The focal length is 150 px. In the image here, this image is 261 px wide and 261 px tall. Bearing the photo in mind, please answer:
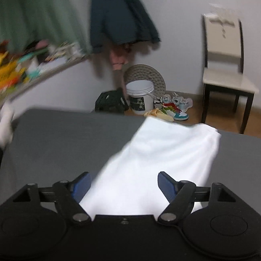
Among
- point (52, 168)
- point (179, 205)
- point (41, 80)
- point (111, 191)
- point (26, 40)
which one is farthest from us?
point (26, 40)

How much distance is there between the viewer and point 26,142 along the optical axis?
1.697 feet

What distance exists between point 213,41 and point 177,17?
0.371 m

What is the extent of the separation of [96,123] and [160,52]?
1.127 metres

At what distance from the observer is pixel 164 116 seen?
3.930 ft

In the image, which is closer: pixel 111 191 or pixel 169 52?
pixel 111 191

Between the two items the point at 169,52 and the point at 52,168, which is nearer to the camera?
the point at 52,168

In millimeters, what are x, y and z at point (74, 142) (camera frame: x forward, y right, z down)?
(455, -178, 36)

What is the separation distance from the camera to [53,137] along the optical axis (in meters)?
0.495

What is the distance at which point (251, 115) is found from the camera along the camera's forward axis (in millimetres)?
1096

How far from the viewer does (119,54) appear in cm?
117.7

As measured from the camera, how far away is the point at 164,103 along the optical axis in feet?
4.135

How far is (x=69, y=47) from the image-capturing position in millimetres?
1031

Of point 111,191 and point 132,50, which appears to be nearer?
point 111,191

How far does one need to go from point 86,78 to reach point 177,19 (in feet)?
3.250

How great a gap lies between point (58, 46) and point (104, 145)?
118.3cm

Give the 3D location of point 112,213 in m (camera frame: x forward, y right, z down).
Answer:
(0.258, -0.035, 0.161)

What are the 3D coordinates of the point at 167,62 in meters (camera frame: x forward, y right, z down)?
(1.323, 0.364, -0.659)

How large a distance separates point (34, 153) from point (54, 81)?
734mm

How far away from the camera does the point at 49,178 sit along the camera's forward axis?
0.350 metres

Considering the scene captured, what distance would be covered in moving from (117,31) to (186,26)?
61.2 cm

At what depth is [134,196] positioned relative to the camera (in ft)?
0.933

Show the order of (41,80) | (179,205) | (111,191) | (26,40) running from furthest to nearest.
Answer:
(26,40)
(41,80)
(111,191)
(179,205)
